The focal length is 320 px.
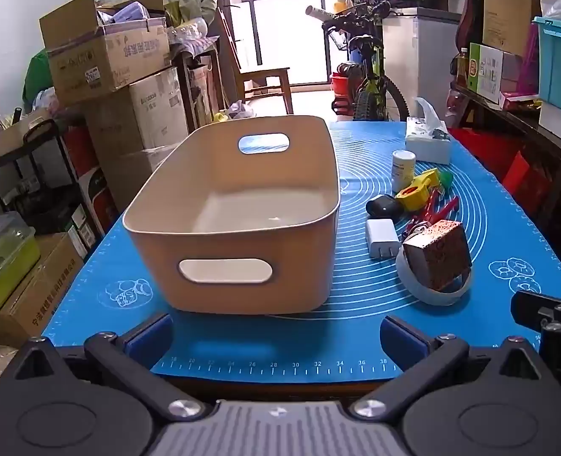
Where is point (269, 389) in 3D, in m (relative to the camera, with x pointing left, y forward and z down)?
(0.009, 0.240, 0.135)

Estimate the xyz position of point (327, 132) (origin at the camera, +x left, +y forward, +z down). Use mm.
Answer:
(-63, 410, -129)

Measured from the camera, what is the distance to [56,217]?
914 millimetres

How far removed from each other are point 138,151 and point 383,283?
3.274 ft

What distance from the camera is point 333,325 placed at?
0.284m

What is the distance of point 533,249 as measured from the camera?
1.070ft

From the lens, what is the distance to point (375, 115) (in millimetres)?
850

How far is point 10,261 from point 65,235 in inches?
9.66

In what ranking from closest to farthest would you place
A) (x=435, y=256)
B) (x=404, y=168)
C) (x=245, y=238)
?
(x=245, y=238)
(x=435, y=256)
(x=404, y=168)

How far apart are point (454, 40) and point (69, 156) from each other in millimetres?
1771

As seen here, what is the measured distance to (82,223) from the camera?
1.061m

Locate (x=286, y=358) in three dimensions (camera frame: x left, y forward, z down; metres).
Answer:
(-0.005, 0.260, 0.114)

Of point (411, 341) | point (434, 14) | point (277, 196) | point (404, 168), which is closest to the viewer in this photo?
point (411, 341)

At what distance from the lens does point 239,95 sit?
79.29 inches

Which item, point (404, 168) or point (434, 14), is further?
point (434, 14)

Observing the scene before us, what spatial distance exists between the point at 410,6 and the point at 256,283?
218.2 centimetres

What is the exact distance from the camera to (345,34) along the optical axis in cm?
137.9

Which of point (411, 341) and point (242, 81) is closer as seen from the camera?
point (411, 341)

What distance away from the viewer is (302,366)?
252 mm

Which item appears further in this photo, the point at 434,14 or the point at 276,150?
the point at 434,14

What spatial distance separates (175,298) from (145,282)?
9.1 cm

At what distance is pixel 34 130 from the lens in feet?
2.483

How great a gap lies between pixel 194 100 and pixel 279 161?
1192 millimetres
